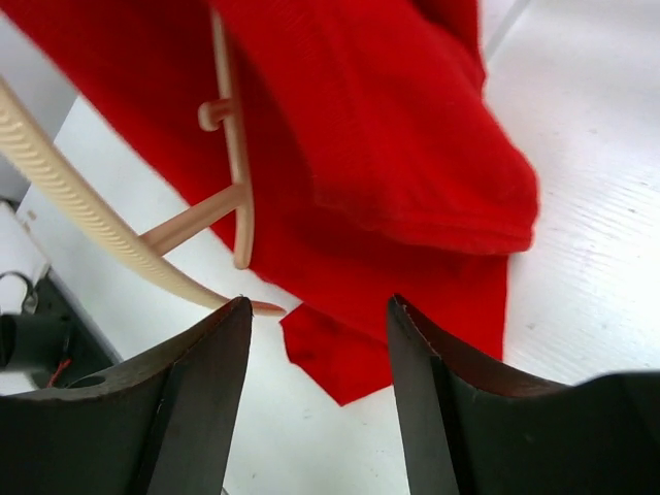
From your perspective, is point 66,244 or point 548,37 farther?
point 66,244

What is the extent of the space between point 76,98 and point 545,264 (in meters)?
0.640

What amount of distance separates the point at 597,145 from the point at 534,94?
2.21 inches

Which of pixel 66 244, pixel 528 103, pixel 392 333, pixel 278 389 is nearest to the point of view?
pixel 392 333

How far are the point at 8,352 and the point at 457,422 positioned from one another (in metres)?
0.487

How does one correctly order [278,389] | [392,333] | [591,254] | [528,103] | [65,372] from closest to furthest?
[392,333] < [591,254] < [528,103] < [278,389] < [65,372]

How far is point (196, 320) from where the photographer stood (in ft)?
1.246

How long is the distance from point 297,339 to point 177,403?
0.800 ft

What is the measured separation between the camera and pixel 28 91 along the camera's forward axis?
59.1 centimetres

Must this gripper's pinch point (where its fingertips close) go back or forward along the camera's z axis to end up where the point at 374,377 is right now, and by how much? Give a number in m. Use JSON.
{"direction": "forward", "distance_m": 0.137}

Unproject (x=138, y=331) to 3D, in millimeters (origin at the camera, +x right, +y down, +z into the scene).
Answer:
(-197, 83, 414)

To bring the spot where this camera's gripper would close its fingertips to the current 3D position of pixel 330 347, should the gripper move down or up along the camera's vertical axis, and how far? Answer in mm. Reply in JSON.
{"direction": "down", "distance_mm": 53}

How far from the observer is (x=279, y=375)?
1.064ft

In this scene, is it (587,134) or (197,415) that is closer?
(197,415)

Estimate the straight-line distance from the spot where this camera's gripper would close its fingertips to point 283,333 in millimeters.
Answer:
187

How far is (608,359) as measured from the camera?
0.744 feet

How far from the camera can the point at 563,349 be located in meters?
0.238

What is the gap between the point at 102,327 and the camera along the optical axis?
44.4 cm

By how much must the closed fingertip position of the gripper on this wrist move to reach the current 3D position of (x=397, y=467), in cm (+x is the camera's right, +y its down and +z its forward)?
(4.8, 12.4, 11.8)

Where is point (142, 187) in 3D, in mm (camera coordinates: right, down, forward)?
(-216, -72, 463)

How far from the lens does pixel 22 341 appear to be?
412mm

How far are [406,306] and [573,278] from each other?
16.7cm

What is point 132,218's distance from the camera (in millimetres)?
460

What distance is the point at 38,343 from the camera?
425 mm

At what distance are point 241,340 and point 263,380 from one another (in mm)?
216

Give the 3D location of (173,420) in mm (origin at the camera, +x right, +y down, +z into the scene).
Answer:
(-30, 32, 76)
